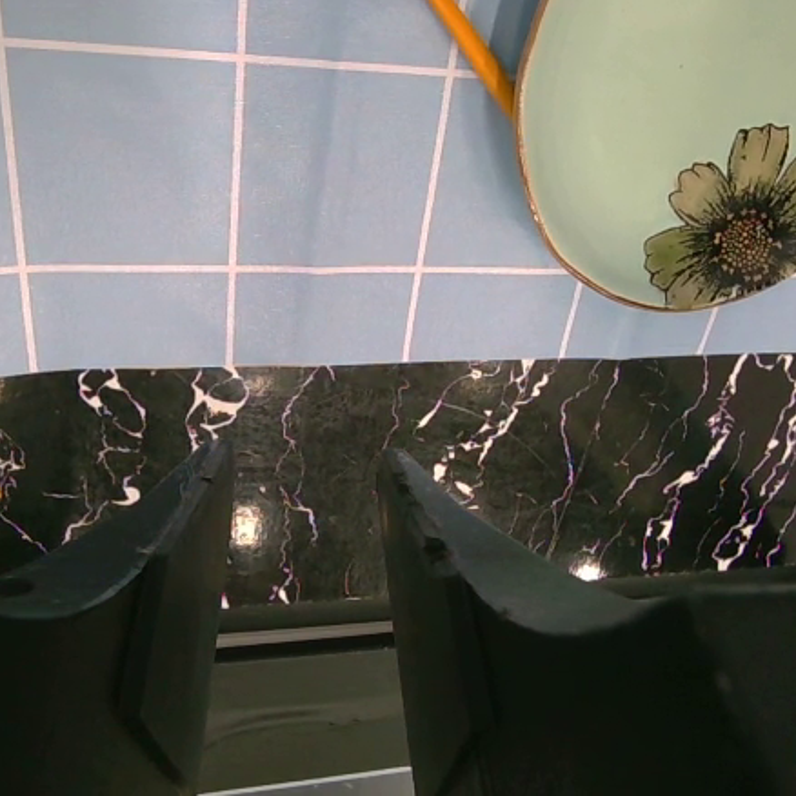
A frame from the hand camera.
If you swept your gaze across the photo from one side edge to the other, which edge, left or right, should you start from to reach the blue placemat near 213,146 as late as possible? Right.
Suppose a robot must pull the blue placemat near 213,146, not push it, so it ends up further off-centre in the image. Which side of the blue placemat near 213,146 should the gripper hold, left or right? Left.
